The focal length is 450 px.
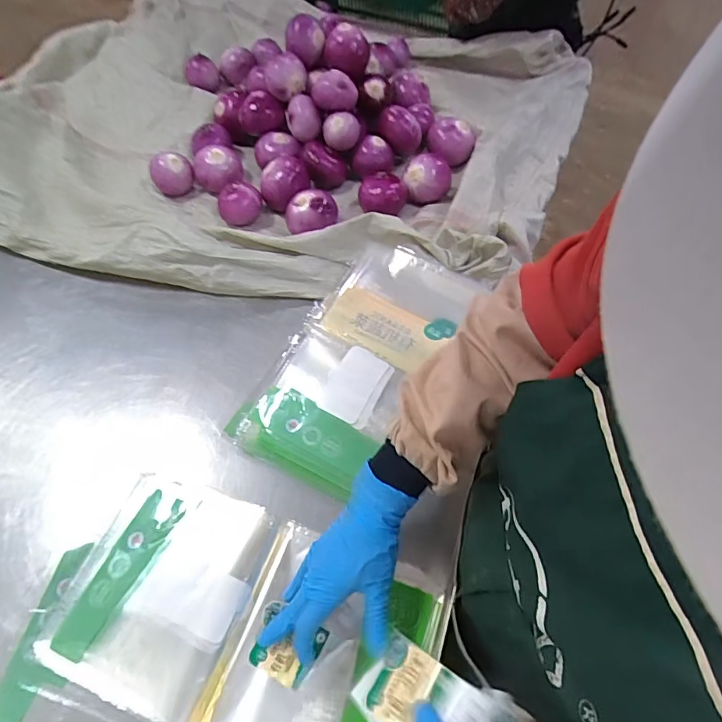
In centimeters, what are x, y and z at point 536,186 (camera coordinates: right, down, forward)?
(29.3, -29.1, 74.5)

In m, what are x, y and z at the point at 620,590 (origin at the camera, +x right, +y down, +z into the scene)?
(0.145, 0.129, 0.251)

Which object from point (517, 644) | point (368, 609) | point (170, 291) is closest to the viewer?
point (517, 644)

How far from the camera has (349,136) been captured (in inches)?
30.41

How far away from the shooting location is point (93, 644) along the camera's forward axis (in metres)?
0.45

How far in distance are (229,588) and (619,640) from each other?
37.5 centimetres

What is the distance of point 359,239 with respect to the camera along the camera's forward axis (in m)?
0.70

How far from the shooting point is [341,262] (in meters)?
0.71

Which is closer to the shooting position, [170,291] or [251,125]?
[170,291]

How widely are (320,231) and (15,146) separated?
552 millimetres

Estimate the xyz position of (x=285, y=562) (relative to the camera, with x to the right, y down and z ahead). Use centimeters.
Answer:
(-8.4, 22.4, 49.8)

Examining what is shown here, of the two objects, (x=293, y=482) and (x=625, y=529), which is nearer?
(x=625, y=529)

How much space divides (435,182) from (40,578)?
776 millimetres

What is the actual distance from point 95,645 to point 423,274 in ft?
1.97

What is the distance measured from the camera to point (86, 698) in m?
0.43

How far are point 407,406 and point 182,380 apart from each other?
13.90 inches

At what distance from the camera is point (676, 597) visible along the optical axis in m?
0.23

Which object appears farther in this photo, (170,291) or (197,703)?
(170,291)

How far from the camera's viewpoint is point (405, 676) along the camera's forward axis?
0.38m

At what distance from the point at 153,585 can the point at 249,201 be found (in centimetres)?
57.7

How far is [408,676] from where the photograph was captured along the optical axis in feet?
1.23

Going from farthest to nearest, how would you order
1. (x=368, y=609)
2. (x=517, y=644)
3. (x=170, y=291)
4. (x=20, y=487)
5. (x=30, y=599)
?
(x=170, y=291) → (x=20, y=487) → (x=30, y=599) → (x=368, y=609) → (x=517, y=644)

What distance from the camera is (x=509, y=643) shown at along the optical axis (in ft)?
1.28
